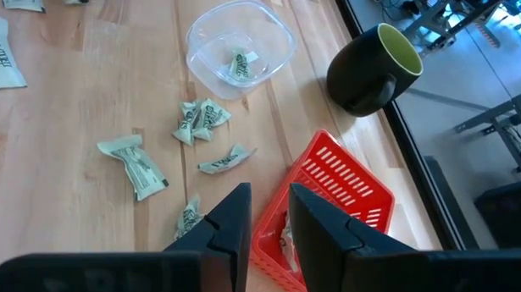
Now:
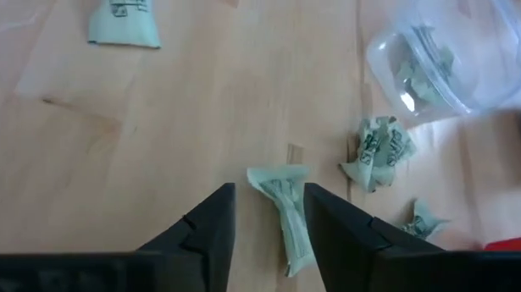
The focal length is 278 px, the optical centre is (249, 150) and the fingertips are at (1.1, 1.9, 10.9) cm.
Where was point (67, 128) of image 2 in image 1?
out of view
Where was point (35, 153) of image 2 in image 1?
out of view
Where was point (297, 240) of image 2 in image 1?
[140, 179]
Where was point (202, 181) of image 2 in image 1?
[72, 158]
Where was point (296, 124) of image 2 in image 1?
[136, 115]
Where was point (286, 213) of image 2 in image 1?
[129, 164]
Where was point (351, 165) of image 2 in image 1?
[176, 131]
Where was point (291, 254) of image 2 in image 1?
[137, 186]
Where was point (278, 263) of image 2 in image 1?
[133, 194]
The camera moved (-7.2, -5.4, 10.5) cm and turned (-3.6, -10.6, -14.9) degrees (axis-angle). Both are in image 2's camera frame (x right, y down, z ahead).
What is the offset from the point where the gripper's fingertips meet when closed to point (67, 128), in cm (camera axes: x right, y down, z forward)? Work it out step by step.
Match in image 1: out of view, so can't triangulate
Depth ≈ 11.7 cm
Right of the camera = (x - centre x) · depth / focal length = (67 - 249) · 11.7 / 278 = -7.7 cm
Down from the camera = (y - centre y) · depth / focal length = (128 - 150) · 11.7 / 278 = -0.9 cm
Offset = (right, down, depth) - fingertips = (-7.7, -0.9, 11.7) - (1.1, 1.9, 10.9) = (-8.8, -2.8, 0.8) cm
Between the fingers? no
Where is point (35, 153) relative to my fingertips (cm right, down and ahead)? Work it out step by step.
Match in image 1: out of view, so can't triangulate
Depth ≈ 11.0 cm
Right of the camera = (x - centre x) · depth / focal length = (35 - 249) · 11.0 / 278 = -8.5 cm
Down from the camera = (y - centre y) · depth / focal length = (153 - 150) · 11.0 / 278 = 0.1 cm
Offset = (right, down, depth) - fingertips = (-8.5, 0.1, 11.0) - (1.1, 1.9, 10.9) = (-9.6, -1.8, 0.1) cm
Between the fingers? no
